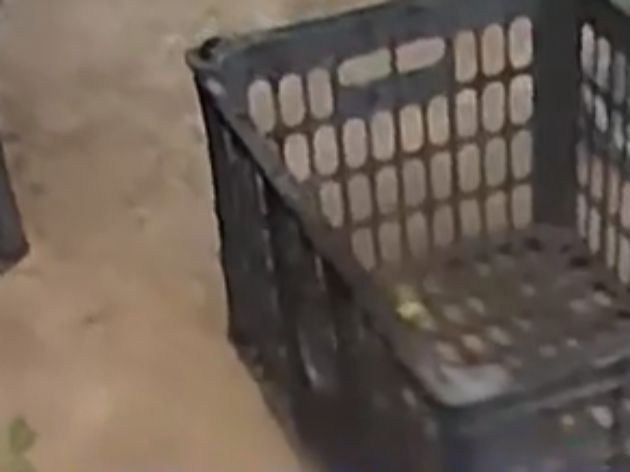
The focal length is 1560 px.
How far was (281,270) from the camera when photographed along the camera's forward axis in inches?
43.84

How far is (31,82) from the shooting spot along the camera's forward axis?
5.293 feet

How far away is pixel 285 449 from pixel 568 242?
1.030 ft

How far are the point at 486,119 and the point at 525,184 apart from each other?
0.212 ft

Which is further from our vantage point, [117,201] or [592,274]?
[117,201]

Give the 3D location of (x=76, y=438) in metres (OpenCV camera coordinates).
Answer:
(-0.201, 0.171, 1.314)

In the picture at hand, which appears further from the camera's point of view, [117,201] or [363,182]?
[117,201]

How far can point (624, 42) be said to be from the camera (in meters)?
1.19

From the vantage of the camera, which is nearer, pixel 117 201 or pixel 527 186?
pixel 527 186

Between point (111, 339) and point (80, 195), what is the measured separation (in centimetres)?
20.8

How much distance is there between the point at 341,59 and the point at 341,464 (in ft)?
1.08

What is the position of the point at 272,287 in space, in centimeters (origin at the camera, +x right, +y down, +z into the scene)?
(-3.1, 3.8, 114.1)

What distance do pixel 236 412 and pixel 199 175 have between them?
328 mm

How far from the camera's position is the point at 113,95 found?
1621 mm

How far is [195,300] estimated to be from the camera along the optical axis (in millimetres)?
1333

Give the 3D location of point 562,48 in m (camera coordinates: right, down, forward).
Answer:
(0.198, -0.150, 1.248)

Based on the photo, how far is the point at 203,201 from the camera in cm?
148.3

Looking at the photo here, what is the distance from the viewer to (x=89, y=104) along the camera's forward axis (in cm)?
161.6

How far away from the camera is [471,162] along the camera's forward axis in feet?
4.34

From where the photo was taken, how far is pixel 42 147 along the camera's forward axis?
153.0 cm

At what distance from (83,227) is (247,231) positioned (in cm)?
37.2
